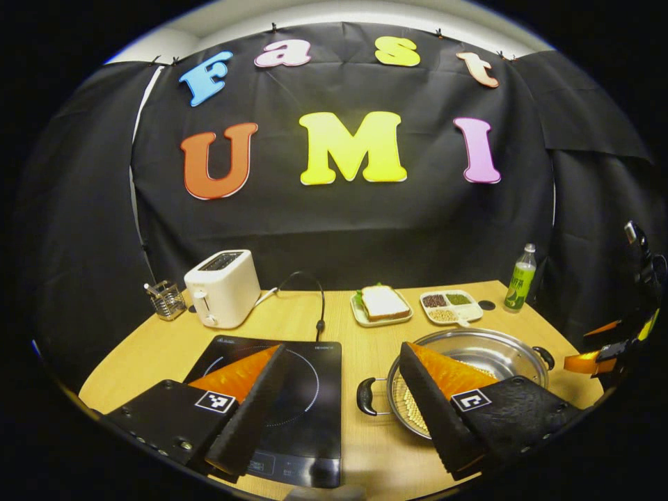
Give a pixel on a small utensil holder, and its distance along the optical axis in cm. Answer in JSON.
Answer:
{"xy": [166, 299], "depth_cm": 46.4}

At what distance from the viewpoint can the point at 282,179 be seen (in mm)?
653

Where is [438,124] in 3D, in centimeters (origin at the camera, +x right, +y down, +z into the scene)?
(34.5, -48.7, 57.7)

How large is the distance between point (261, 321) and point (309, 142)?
60.2 cm

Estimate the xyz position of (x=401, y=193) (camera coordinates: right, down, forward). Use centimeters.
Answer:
(21.2, -20.5, 65.8)

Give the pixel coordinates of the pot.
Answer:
(503,344)

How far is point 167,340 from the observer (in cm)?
38.9

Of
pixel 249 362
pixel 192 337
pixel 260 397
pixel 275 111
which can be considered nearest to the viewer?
pixel 260 397

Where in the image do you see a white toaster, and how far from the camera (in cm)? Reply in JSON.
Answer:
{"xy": [223, 287], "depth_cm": 43.9}

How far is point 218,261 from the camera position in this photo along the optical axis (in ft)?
1.702

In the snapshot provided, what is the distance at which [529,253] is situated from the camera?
39.0cm

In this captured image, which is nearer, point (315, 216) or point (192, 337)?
point (192, 337)

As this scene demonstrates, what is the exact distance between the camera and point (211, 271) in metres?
0.453

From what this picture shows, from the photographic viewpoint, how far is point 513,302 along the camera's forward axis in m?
0.423

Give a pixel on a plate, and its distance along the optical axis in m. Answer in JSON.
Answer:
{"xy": [385, 323], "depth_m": 0.476}

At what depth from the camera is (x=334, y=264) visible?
2.400ft

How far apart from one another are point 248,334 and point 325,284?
0.354 metres

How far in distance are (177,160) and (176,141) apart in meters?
0.096

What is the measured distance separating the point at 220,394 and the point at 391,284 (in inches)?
28.87

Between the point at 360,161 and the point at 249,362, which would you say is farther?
the point at 360,161

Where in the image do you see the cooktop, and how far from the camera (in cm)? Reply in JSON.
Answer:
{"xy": [312, 390], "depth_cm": 26.8}

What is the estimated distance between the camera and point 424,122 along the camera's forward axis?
579 mm
